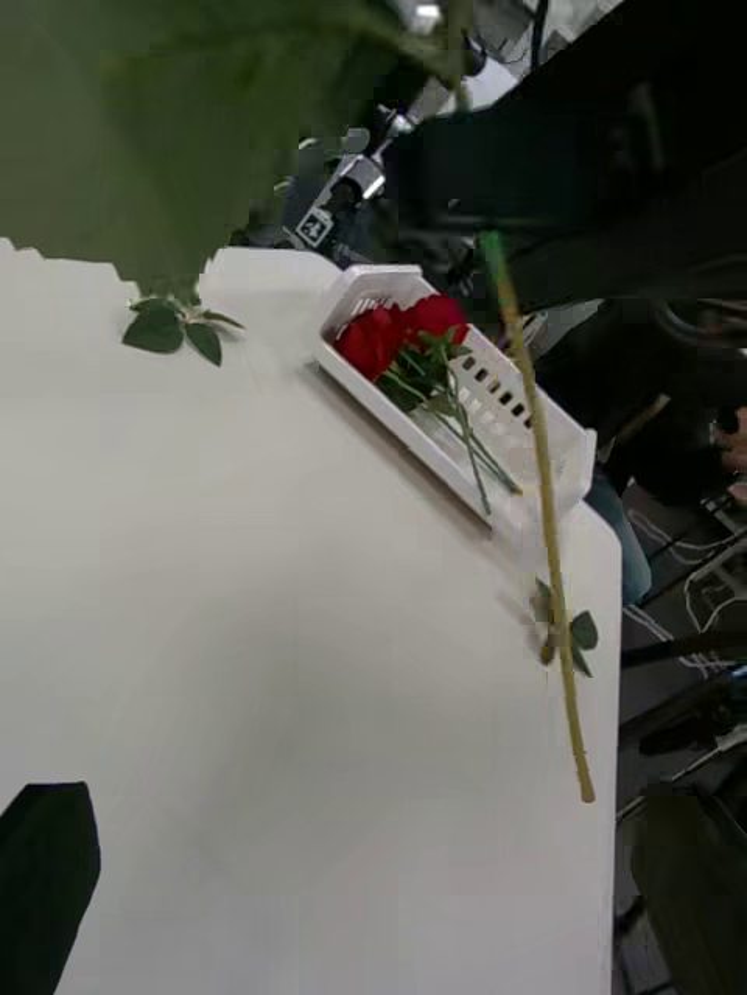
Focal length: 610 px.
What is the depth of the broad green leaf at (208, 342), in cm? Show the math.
Real size ≈ 4.7 cm
Opposite edges: (189, 323), (222, 356)
Apparent size = sqrt((222 - 189)^2 + (356 - 323)^2) = 47 px
Distance = focal length * real size / apparent size = 610 * 4.7 / 47 = 61.0 cm
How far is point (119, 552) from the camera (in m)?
0.381
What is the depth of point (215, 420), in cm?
54.0
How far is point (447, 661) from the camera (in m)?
0.510
